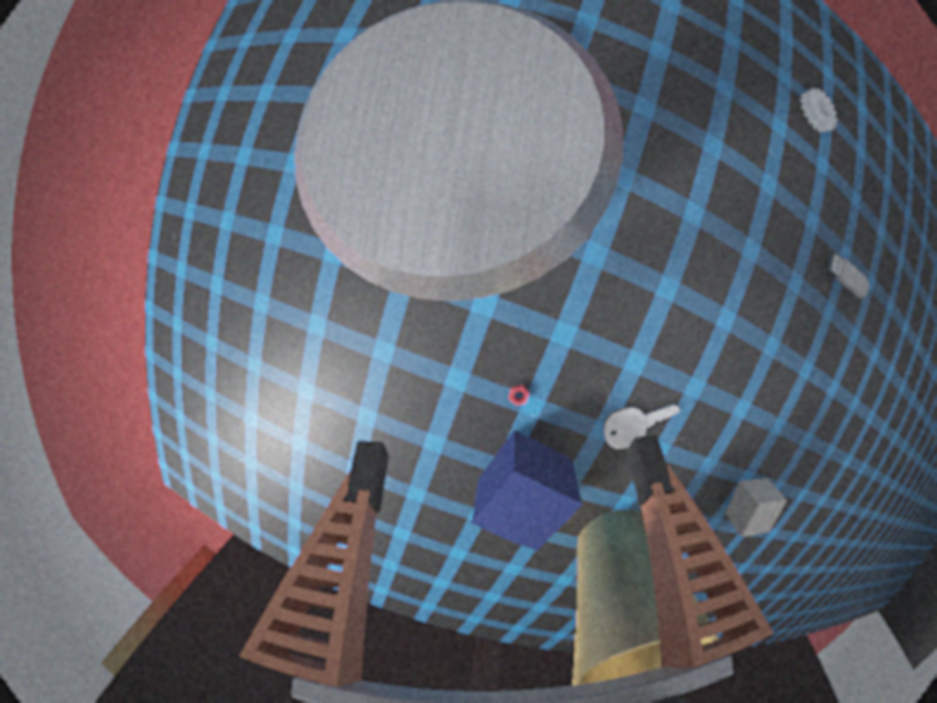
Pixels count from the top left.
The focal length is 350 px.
Left or right of the gripper: the can seen at (458, 151)? left
What forward advance puts the fingertips level with the nut seen at (518, 400), in m? 0.061
Estimate how much forward motion is left before the fingertips draw even with the USB stick seen at (848, 275). [m] 0.077
How deep is the key seen at (632, 423) relative to the fingertips, in the gripper's pointing direction, in m? 0.049
Determine the axial distance between the fingertips and the cube seen at (526, 493). [m] 0.010
